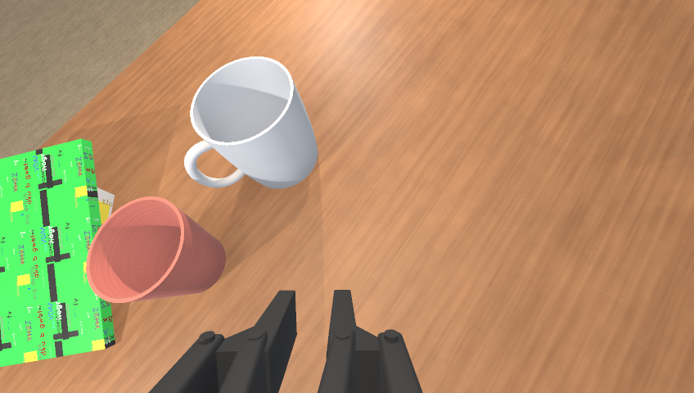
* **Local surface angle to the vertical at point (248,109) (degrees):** 3°
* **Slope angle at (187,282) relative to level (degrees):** 81°
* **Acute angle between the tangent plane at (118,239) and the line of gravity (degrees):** 9°
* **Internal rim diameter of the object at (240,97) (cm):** 9.1 centimeters
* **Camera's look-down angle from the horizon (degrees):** 65°
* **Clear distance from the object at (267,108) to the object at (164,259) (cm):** 3.2 centimeters
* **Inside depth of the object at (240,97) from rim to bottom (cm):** 10.1 centimeters
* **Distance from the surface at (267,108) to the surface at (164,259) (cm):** 19.7 centimeters
